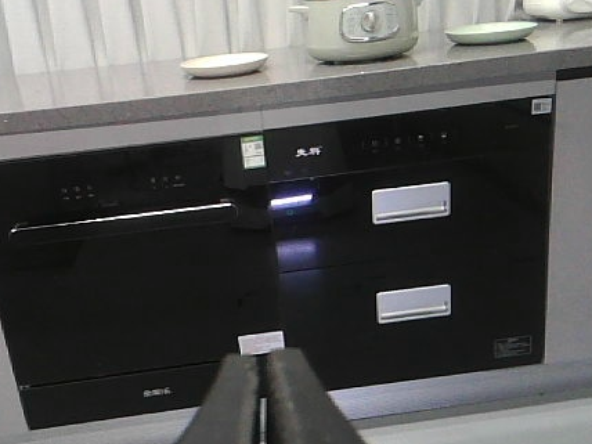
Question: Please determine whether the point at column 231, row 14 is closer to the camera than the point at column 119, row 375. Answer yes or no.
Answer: No.

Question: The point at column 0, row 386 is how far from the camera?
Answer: Roughly 1.5 m.

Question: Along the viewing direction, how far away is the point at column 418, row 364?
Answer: Roughly 1.6 m.

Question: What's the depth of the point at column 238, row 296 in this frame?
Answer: Roughly 1.5 m.

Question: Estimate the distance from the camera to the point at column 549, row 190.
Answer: Roughly 1.5 m.

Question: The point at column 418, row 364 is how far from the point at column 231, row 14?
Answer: Roughly 1.1 m.

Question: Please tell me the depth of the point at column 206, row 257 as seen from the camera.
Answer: Roughly 1.4 m.

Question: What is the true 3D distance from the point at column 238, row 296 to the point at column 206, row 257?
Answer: Roughly 0.1 m.

